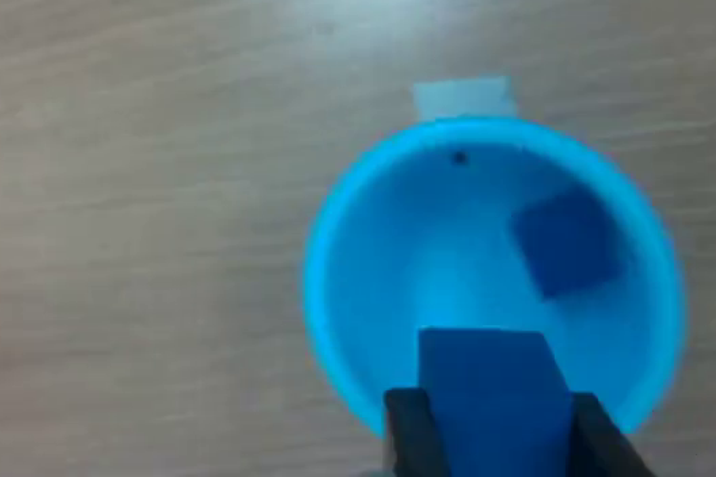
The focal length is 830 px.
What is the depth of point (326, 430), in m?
0.319
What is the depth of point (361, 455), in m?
0.317
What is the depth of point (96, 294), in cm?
33.8
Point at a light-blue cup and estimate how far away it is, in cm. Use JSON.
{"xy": [415, 250], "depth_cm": 29.3}
